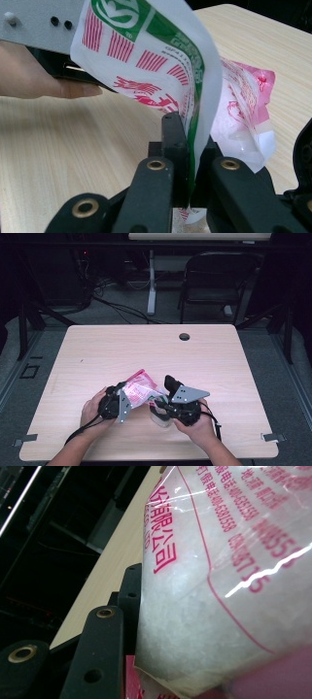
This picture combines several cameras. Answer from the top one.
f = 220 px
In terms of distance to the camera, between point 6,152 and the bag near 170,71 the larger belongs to point 6,152.
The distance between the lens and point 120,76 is 0.103 metres.
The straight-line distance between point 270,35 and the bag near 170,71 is 0.471 metres.
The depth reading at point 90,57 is 0.117 metres.
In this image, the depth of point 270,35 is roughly 0.463 metres.
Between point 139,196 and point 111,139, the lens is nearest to point 139,196.
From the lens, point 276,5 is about 1.286 metres away.
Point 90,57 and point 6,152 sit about 0.209 metres from each other.
